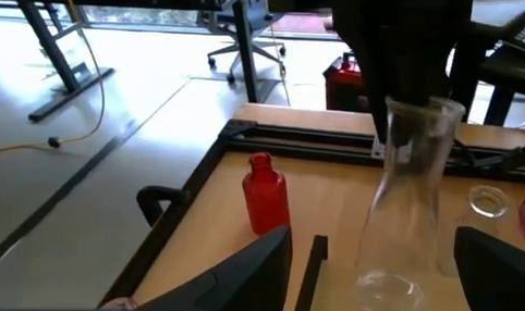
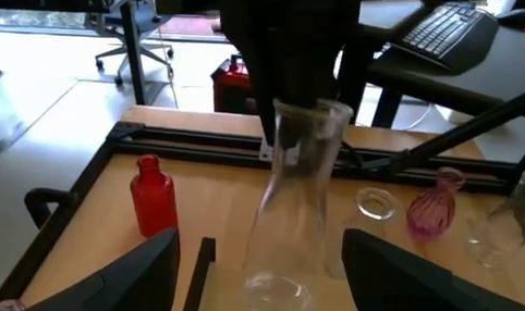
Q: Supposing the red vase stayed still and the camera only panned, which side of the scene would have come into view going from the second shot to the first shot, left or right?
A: left
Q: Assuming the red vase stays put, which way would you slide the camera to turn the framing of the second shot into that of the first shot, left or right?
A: left
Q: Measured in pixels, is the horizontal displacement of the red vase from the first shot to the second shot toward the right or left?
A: left
